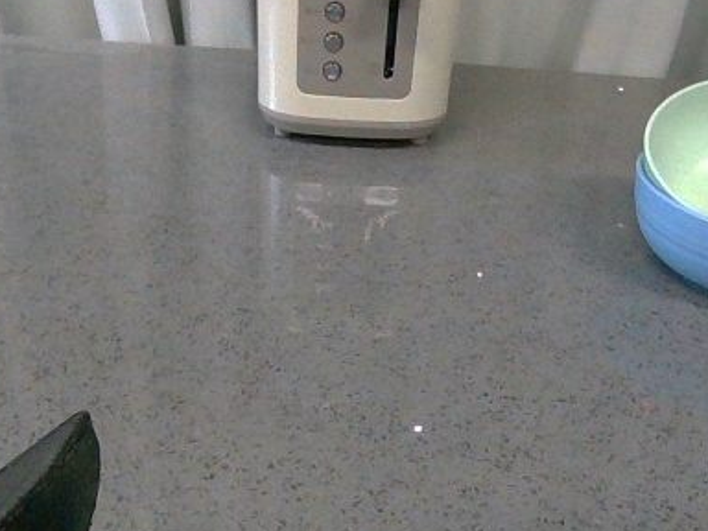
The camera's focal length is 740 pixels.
### What distance separates the point at (648,340) from the camera (meters)?
0.383 metres

### What distance separates the point at (616,472) from the camera (meters)?
0.297 metres

### What distance separates the point at (284,452) from the camera (meters)?
0.294 metres

